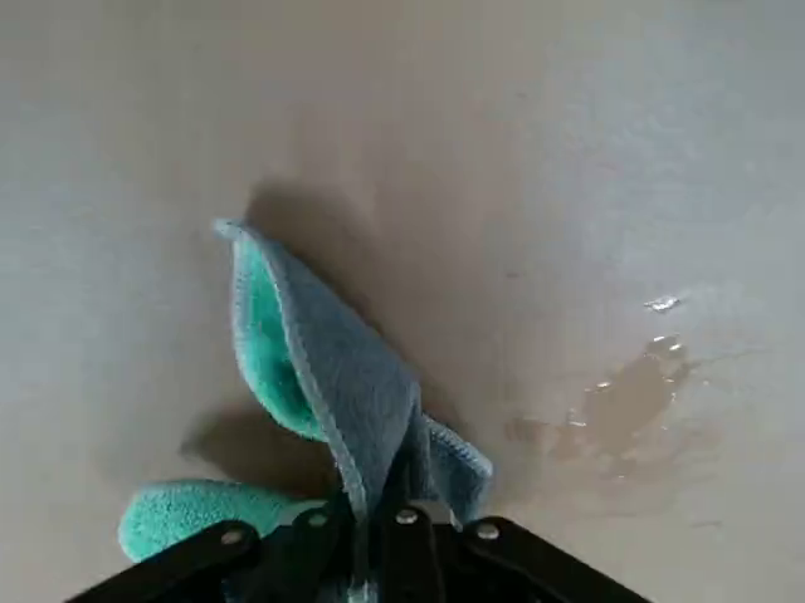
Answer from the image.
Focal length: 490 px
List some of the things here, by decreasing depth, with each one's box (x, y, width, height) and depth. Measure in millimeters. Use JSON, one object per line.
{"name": "water spill", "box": [550, 335, 147, 144], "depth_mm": 190}
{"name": "water spill", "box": [644, 295, 38, 19], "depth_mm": 169}

